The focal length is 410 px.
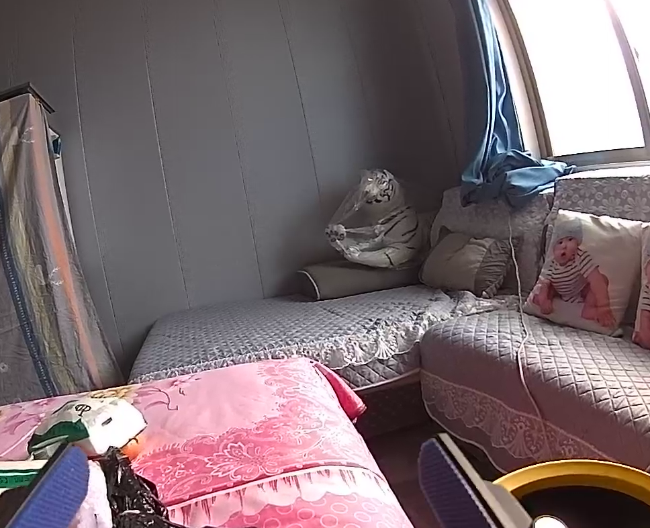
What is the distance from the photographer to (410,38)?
2.38 metres

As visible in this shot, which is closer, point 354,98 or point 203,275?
point 203,275

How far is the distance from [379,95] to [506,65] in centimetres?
78.8

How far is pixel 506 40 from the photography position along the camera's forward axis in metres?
1.90

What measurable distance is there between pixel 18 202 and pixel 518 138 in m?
2.28

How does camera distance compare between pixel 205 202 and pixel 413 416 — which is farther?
pixel 205 202

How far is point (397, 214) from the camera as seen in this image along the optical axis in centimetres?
212.9

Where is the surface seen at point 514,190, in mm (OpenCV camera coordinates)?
(834, -342, 1665)

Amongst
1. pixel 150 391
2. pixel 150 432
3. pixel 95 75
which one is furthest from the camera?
pixel 95 75

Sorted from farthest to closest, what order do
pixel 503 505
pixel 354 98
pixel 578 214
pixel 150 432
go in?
pixel 354 98 > pixel 578 214 > pixel 150 432 > pixel 503 505

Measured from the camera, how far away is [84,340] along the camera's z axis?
56.12 inches

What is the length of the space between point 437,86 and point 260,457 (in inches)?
101.80

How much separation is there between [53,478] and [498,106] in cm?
216.0

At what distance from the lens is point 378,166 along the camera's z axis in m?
2.34

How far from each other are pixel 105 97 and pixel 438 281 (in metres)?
1.90

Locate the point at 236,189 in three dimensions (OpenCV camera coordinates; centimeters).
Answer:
(-45.0, -39.2, 209.4)

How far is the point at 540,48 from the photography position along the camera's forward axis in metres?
1.80

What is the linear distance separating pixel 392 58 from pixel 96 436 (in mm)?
2571

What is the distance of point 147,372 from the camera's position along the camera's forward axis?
111.0 cm

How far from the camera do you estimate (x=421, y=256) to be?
7.014 ft

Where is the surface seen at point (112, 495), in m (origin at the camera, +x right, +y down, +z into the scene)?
(-0.188, 0.207, 0.294)

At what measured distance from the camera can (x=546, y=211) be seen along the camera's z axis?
1546 mm

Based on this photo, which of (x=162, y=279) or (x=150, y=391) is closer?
(x=150, y=391)
